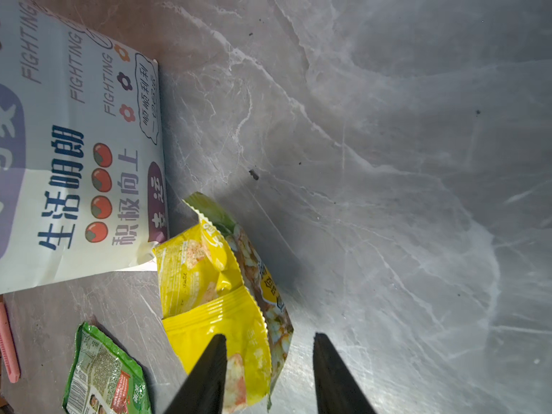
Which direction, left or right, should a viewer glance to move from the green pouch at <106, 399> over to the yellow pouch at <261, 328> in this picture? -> right
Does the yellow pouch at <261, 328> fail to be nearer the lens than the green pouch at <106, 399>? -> no
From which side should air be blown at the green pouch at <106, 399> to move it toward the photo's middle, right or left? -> left
